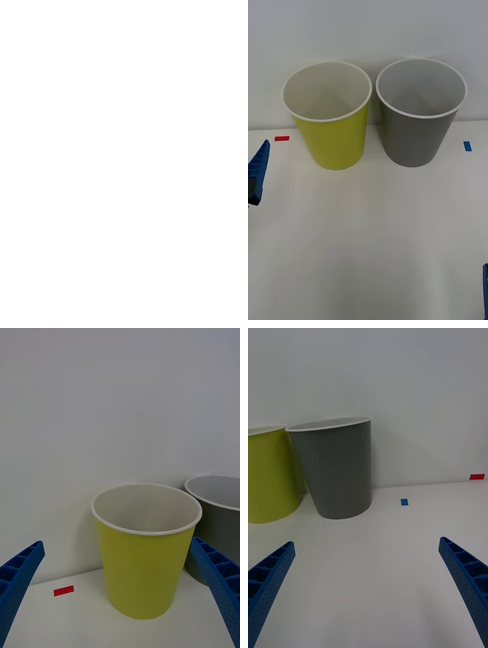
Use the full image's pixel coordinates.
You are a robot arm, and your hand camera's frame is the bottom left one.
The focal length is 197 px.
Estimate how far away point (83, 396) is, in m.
0.364
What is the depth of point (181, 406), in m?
0.436
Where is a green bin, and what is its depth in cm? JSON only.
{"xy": [145, 548], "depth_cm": 30.2}
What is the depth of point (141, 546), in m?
0.300
